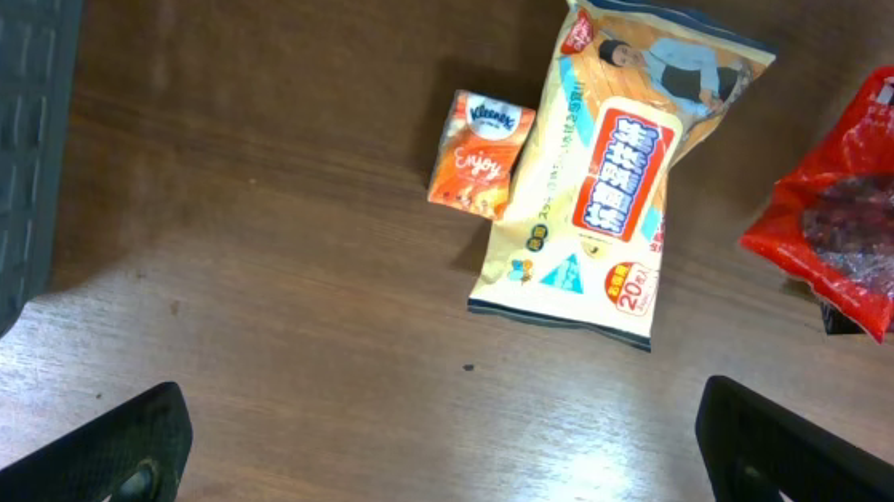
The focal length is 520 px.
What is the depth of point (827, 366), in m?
0.415
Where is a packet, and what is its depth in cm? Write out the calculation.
Position in the image: (654, 71)
Endpoints: (577, 325), (672, 8)
Apparent span = √((672 − 577)² + (325 − 8)²) = 331 px
True span ≈ 21.3 cm
Depth = focal length × true span ÷ apparent span = 520 × 21.3 ÷ 331 = 33.5 cm
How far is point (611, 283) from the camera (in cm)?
35.3
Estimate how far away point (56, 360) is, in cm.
36.9
